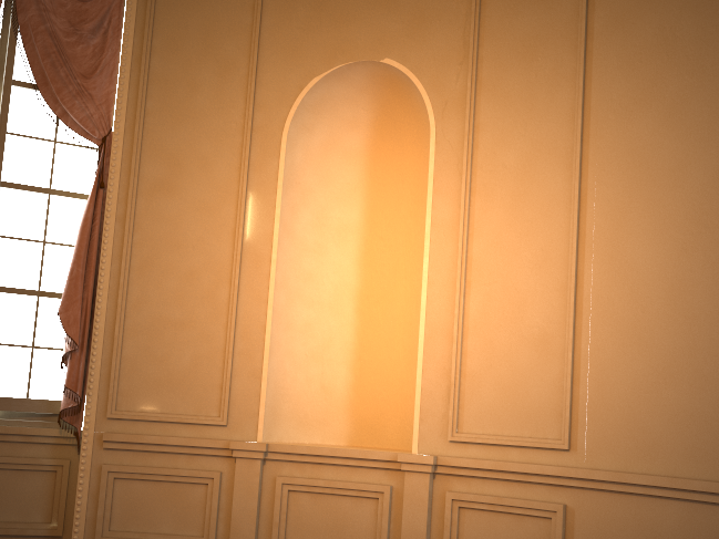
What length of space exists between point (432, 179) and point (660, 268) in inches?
58.1

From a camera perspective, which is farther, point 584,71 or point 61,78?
point 61,78

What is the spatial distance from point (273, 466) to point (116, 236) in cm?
164

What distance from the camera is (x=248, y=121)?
19.4 ft

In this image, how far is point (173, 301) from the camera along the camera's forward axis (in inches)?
229

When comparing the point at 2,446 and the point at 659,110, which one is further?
the point at 2,446

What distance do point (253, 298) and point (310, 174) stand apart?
0.87 meters

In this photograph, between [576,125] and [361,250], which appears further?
[361,250]

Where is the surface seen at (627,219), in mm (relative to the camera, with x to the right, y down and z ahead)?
(1296, -241, 4710)

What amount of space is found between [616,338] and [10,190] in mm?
3618

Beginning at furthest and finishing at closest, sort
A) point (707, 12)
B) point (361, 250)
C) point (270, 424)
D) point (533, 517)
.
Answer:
point (361, 250) → point (270, 424) → point (533, 517) → point (707, 12)

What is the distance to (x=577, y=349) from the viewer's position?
189 inches

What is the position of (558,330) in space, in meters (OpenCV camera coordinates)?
(1.00, 0.31, 4.90)

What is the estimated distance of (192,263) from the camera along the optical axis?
230 inches

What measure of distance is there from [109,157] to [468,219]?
2215 mm

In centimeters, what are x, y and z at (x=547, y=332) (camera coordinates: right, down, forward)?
(95, 32, 494)

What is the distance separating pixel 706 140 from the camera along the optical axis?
174 inches

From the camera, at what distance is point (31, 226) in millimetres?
5953

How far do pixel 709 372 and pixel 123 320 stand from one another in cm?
330

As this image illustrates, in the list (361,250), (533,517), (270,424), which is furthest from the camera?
(361,250)

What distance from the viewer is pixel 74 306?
5.70 metres

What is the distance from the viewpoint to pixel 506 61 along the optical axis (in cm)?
536

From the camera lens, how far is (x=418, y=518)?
16.9ft
